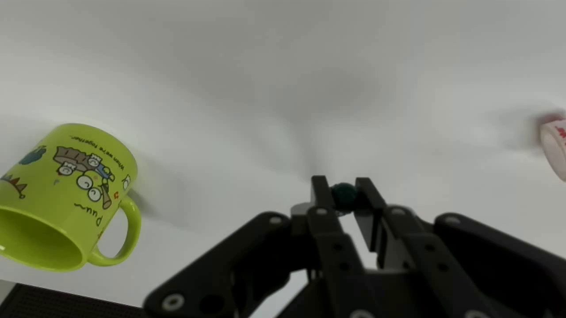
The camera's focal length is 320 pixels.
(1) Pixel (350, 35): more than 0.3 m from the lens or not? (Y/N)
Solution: N
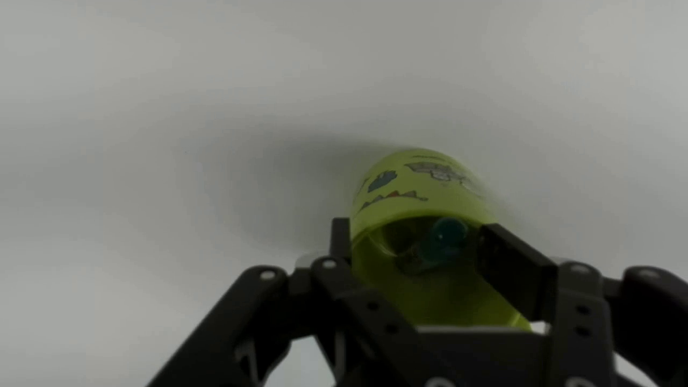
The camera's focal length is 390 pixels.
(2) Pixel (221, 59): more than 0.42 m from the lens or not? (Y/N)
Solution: N
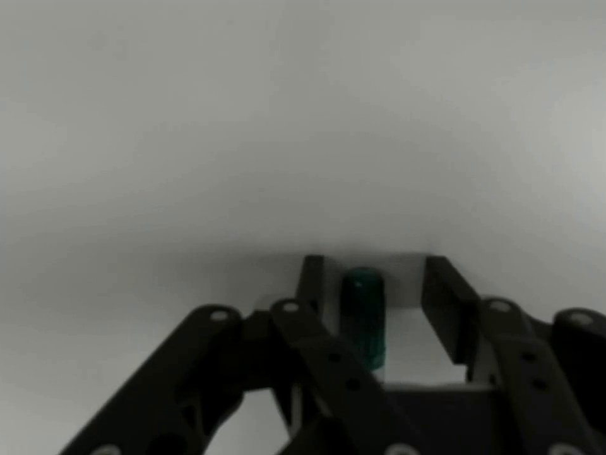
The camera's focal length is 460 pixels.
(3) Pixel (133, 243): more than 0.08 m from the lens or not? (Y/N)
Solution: Y
